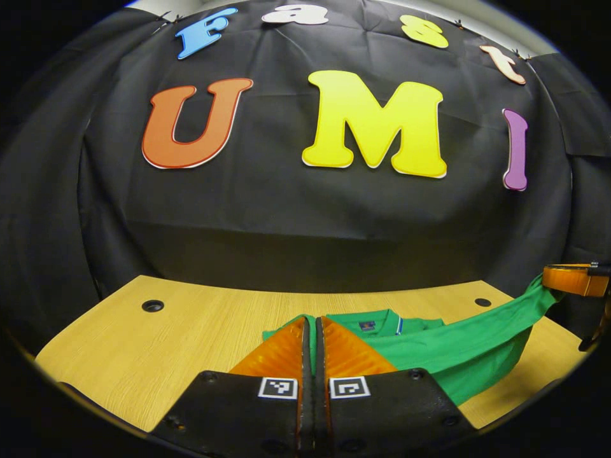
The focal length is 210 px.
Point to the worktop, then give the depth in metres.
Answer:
[175, 343], 0.224 metres

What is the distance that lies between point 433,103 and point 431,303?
0.586 meters

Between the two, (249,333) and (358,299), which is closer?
(249,333)

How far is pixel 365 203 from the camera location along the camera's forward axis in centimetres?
39.3

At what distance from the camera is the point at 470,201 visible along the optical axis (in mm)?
400

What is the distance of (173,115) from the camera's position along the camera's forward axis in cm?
34.8

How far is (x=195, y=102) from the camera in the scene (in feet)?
1.139

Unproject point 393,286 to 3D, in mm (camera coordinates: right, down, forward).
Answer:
(221, 165, 460)

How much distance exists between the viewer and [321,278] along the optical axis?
442 mm

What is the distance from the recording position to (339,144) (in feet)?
1.231

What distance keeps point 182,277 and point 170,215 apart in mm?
176

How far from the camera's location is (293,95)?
1.173 ft

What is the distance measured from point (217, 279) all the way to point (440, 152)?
628 millimetres

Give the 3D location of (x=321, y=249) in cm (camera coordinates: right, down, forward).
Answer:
(3.3, 4.7, 41.6)

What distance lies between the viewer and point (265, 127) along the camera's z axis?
1.204 ft

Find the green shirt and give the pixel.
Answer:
(456, 350)

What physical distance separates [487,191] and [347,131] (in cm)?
43.7

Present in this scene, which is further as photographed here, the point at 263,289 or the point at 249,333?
the point at 263,289
